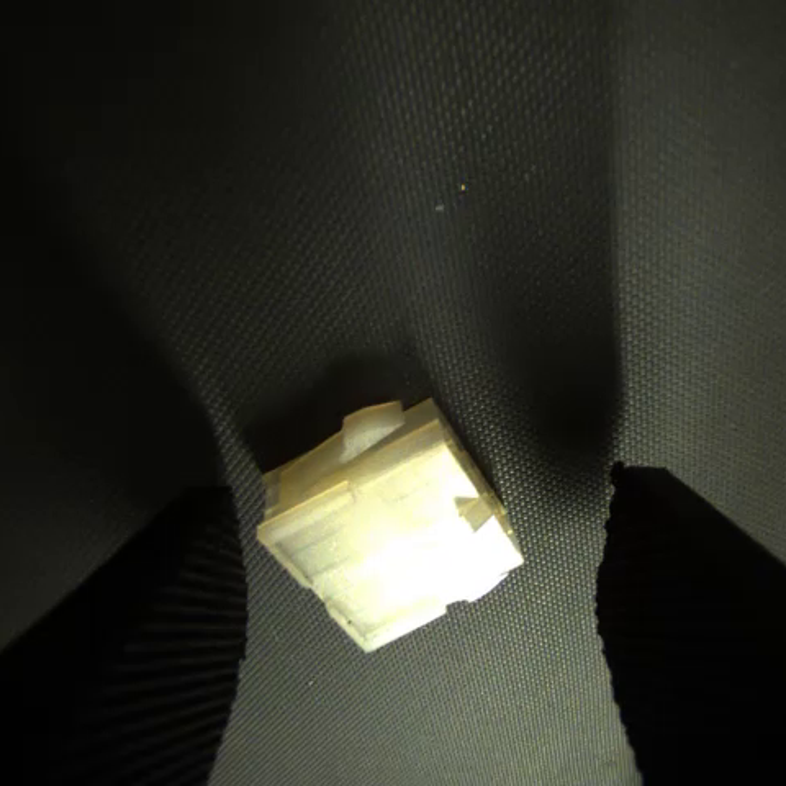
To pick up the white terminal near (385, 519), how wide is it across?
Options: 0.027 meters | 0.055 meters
0.027 meters
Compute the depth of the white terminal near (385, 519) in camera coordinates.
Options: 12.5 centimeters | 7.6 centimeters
12.5 centimeters
